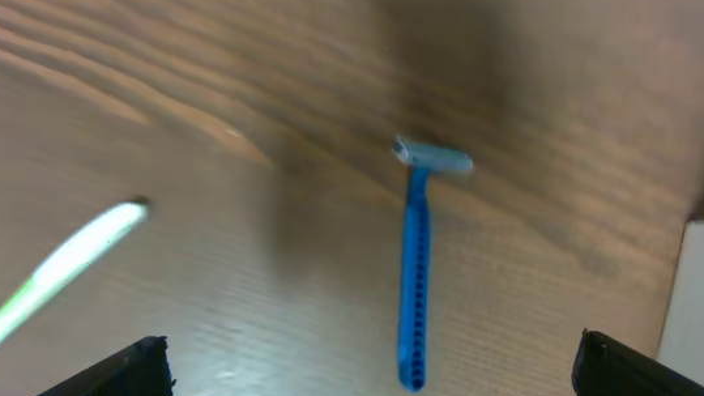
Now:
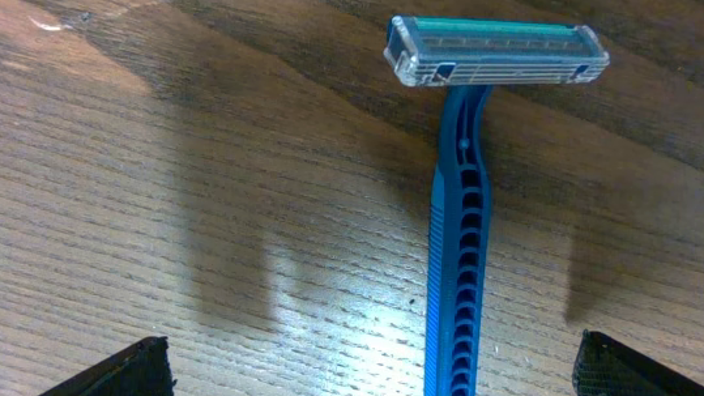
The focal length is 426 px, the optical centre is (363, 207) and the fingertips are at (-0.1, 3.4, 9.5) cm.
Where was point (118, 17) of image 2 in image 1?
[265, 131]
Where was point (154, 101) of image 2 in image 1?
[279, 172]
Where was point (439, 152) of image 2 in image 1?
[409, 198]
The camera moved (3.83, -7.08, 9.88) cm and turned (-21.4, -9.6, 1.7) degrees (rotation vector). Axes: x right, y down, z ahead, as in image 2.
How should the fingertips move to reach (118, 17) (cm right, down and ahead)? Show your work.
Match in image 1: (265, 131)
Lens distortion: small
Without the rotation = (265, 131) rotated by (21.4, 9.6, -1.7) degrees = (325, -47)
Disparity in x = 325 - 118 = 207 px
Pixels from centre = 325 - 363 = -38 px
Depth = (focal length * move right - pixels from centre * move ahead) / disparity = (426 * 3.83 - (-38) * 9.88) / 207 = (1631.58 - (-375.44)) / 207 = 2007.02 / 207 = 9.7 cm
Right of the camera ~ -5.7 cm
Down from the camera ~ -4.4 cm
From the fingertips = (right, down, depth) - fingertips = (-5.7, -4.4, 9.7) - (-0.1, 3.4, 9.5) = (-5.6, -7.8, 0.2) cm
Would closing now pinch that exact spot? no
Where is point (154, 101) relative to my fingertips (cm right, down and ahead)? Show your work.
Match in image 1: (279, 172)
Lens distortion: small
Without the rotation = (279, 172) rotated by (21.4, 9.6, -1.7) degrees = (344, 2)
Disparity in x = 344 - 154 = 190 px
Pixels from centre = 344 - 363 = -19 px
Depth = (focal length * move right - pixels from centre * move ahead) / disparity = (426 * 3.83 - (-19) * 9.88) / 190 = (1631.58 - (-187.72)) / 190 = 1819.3 / 190 = 9.6 cm
Right of the camera = (x - centre x) * depth / focal length = (154 - 363) * 9.6 / 426 = -4.7 cm
Down from the camera = (y - centre y) * depth / focal length = (101 - 207) * 9.6 / 426 = -2.4 cm
From the fingertips = (right, down, depth) - fingertips = (-4.7, -2.4, 9.6) - (-0.1, 3.4, 9.5) = (-4.6, -5.8, 0.1) cm
Would closing now pinch that exact spot? no
